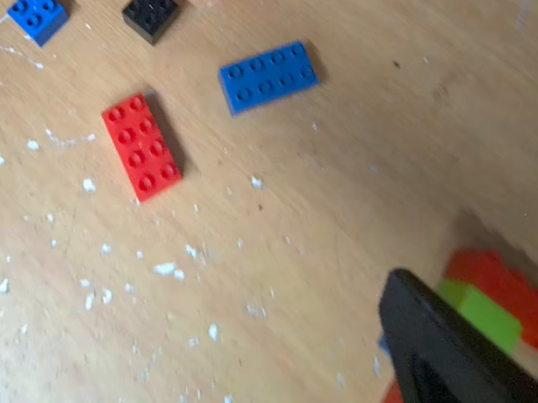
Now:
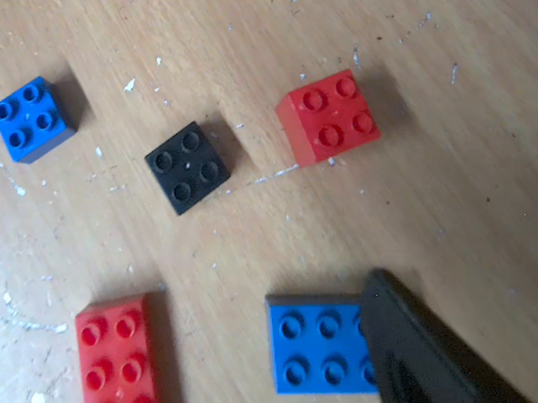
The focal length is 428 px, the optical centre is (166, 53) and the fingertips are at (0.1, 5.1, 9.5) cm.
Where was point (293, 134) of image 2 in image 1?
out of view
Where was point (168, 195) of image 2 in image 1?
[142, 31]
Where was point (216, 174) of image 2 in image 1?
[169, 5]
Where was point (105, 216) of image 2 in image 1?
[103, 63]
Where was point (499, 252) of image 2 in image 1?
[344, 10]
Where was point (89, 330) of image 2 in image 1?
[112, 113]
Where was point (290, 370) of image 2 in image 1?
[239, 94]
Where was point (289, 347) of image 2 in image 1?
[236, 84]
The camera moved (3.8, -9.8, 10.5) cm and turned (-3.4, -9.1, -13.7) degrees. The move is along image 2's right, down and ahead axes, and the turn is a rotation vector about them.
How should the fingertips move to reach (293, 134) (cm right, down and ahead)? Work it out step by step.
Match in image 1: out of view, so can't triangulate
Depth ≈ 20.9 cm
Right of the camera ≈ 6.2 cm
Down from the camera ≈ 3.7 cm
From the fingertips = (right, down, depth) − fingertips = (6.2, 3.7, 20.9) − (0.1, 5.1, 9.5) = (6.1, -1.4, 11.4) cm
Between the fingers? no
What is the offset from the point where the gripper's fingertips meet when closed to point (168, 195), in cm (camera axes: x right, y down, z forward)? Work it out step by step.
Match in image 1: (142, 31)
Lens distortion: small
With the camera's turn undone = (142, 31) rotated by (3.4, 9.1, 13.7) degrees = (219, 8)
Parallax in y = 8 − 195 = -187 px
Pixels from centre = 8 − 53 = -45 px
Depth = (focal length × move down − pixels from centre × move ahead) / parallax = (428 × (-9.8) − (-45) × 10.5) / (-187) = (-4194.4 − (-472.5)) / (-187) = -3721.9 / (-187) = 19.9 cm
Right of the camera ≈ 0.1 cm
Down from the camera ≈ 6.2 cm
From the fingertips = (right, down, depth) − fingertips = (0.1, 6.2, 19.9) − (0.1, 5.1, 9.5) = (0.0, 1.1, 10.4) cm
Between the fingers? no
